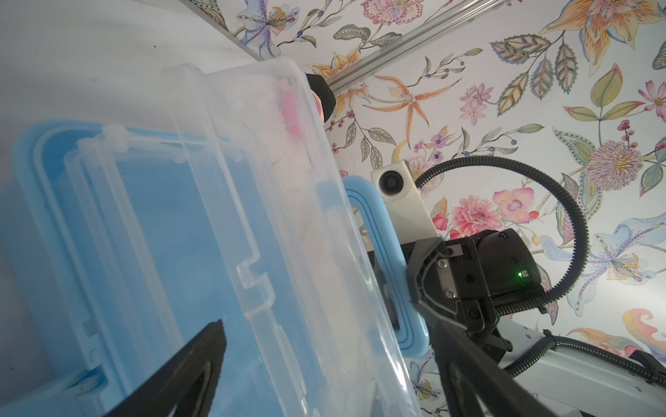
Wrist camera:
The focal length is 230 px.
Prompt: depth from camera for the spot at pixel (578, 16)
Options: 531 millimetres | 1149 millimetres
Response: 531 millimetres

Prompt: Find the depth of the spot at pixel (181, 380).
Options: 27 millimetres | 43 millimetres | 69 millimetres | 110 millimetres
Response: 69 millimetres

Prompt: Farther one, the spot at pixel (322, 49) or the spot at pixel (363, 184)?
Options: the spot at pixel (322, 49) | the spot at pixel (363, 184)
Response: the spot at pixel (322, 49)

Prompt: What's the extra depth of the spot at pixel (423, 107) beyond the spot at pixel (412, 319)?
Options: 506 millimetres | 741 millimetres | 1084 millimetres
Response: 506 millimetres

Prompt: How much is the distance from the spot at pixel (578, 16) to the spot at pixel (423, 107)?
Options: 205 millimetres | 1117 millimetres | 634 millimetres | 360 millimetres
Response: 360 millimetres

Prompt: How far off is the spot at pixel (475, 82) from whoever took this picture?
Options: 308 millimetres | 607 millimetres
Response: 607 millimetres

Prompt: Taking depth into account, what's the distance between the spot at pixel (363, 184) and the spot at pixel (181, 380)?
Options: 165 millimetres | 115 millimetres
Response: 115 millimetres

